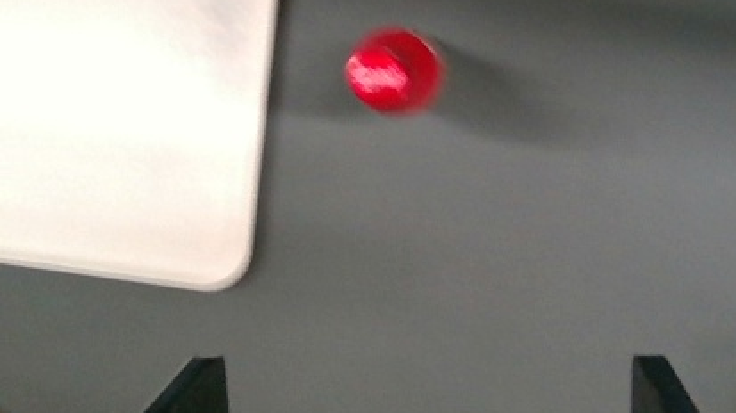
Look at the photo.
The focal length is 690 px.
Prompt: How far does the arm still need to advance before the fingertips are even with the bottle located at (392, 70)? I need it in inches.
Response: around 7.1 inches

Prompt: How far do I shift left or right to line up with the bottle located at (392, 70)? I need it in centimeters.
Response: left: 2.5 centimeters

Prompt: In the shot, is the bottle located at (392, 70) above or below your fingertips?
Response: above

